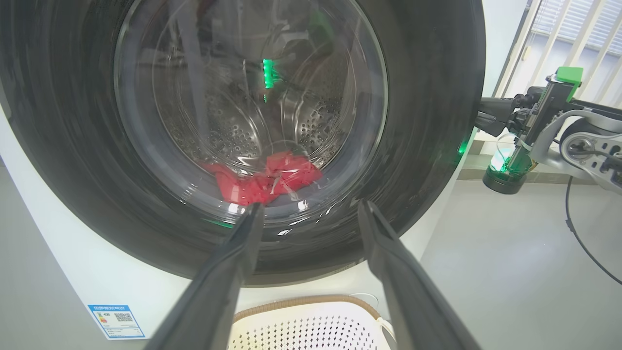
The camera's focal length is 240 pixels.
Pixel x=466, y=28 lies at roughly 8.4 in from the camera.
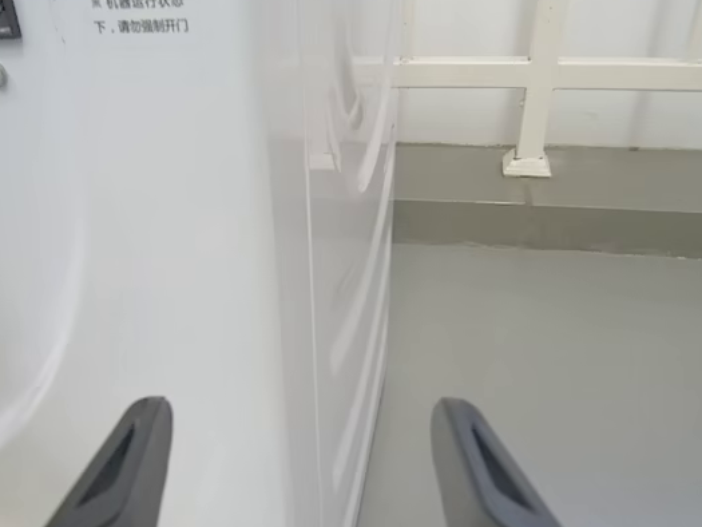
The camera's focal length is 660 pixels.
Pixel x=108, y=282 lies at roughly 9.3 in from the camera.
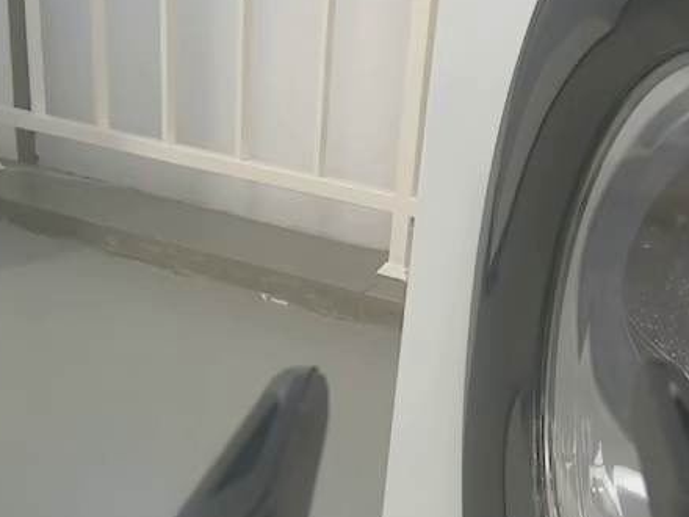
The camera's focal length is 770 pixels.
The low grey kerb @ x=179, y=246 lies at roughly 66.5 in from the camera.
